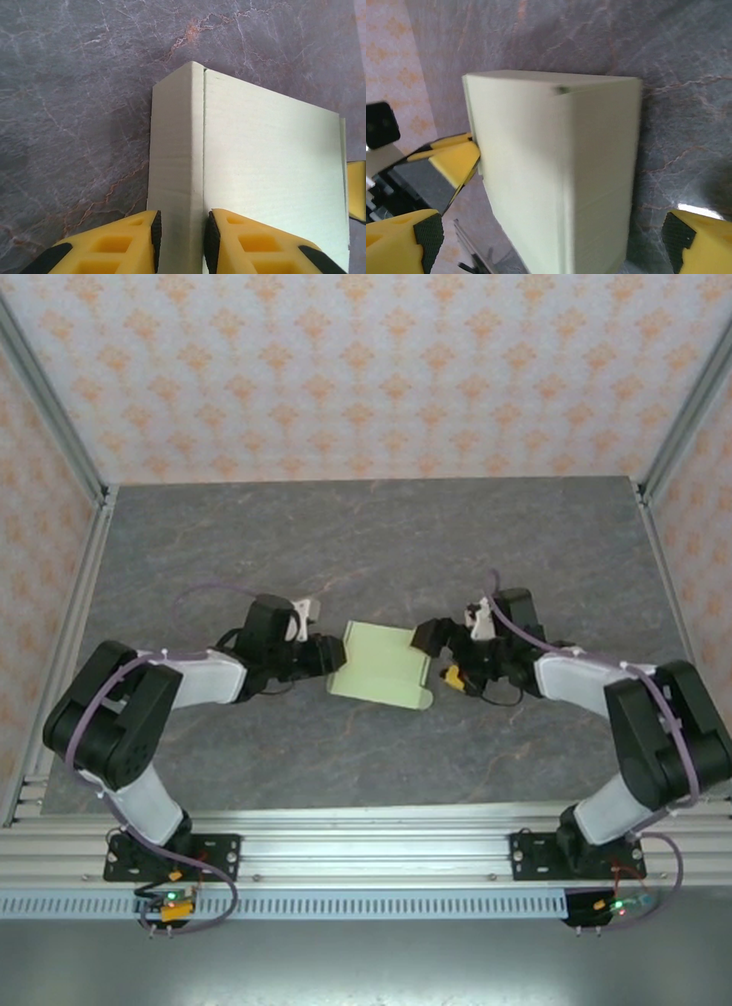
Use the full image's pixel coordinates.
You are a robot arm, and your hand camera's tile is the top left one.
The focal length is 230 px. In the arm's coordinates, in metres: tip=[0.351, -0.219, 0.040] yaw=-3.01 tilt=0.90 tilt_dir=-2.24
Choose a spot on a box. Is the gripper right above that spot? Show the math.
Box: pixel (269, 171)
Going straight down, the gripper lands at: (183, 220)
Error right in the image ≈ 0.050 m
Error up in the image ≈ 0.019 m
Image right, in the arm's axes = (cos(yaw), sin(yaw)) = (cos(-3.01), sin(-3.01)) = (-0.991, -0.131)
Image up, in the arm's axes = (-sin(yaw), cos(yaw)) = (0.131, -0.991)
Move = error right · image right + error up · image up = 0.050 · (-0.991, -0.131) + 0.019 · (0.131, -0.991) = (-0.047, -0.025) m
Target = tip + move = (0.351, -0.219) + (-0.047, -0.025) = (0.304, -0.244) m
Length of the move = √((-0.047)² + (-0.025)²) = 0.053 m
Lined up (within 0.02 m)? 0.053 ≥ 0.02, so no
